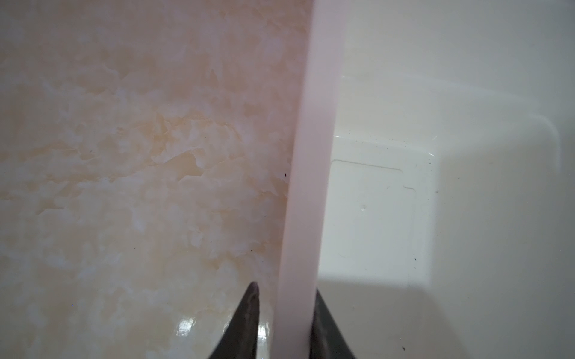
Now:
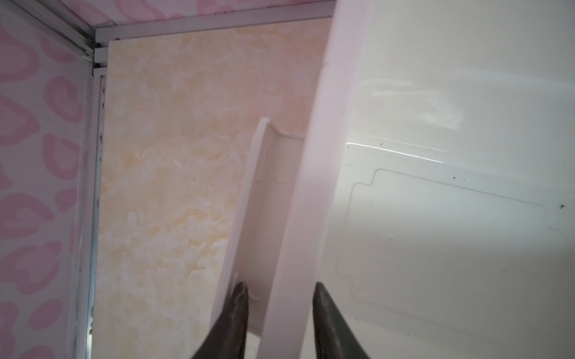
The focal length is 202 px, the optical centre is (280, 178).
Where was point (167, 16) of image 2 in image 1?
out of view
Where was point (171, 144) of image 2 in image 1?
[44, 63]
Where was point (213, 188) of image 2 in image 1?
[88, 124]
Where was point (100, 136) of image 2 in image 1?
out of view
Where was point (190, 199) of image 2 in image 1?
[57, 131]
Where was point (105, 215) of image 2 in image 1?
out of view
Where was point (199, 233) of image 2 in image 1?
[63, 170]
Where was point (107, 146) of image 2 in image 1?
out of view
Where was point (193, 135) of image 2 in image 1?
[74, 60]
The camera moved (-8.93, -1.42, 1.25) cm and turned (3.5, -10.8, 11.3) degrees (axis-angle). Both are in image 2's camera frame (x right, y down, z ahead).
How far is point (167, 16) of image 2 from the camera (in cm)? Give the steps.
Match in image 1: out of view, so can't triangulate
Depth by eye: about 28.9 cm
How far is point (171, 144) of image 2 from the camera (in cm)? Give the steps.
Match in image 1: (44, 63)
Lens distortion: small
Without the rotation = (44, 63) rotated by (-3.5, 10.8, -11.3) degrees = (110, 132)
Disparity in x = 110 - 171 = -61 px
Pixels from centre = 110 - 280 = -170 px
Depth = (focal length * move right - pixels from centre * move ahead) / disparity = (202 * (-8.93) - (-170) * 1.25) / (-61) = (-1803.86 - (-212.5)) / (-61) = -1591.36 / (-61) = 26.1 cm
